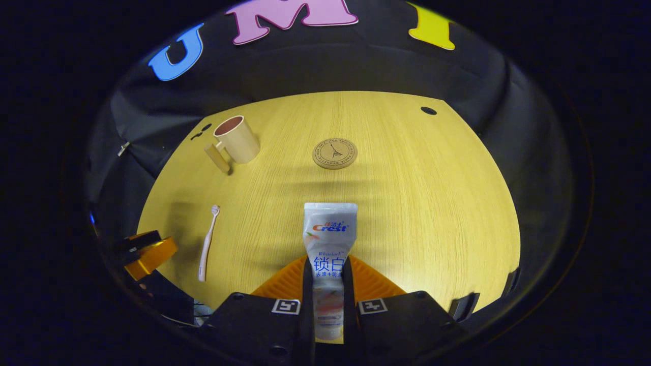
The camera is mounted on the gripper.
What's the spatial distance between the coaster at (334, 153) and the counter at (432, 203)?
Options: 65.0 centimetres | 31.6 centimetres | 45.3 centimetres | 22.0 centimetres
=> 22.0 centimetres
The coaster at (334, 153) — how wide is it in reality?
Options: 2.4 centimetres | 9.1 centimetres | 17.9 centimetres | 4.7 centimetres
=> 9.1 centimetres
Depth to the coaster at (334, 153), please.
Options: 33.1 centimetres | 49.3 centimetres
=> 33.1 centimetres
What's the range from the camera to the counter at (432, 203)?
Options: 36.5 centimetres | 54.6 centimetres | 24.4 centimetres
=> 24.4 centimetres
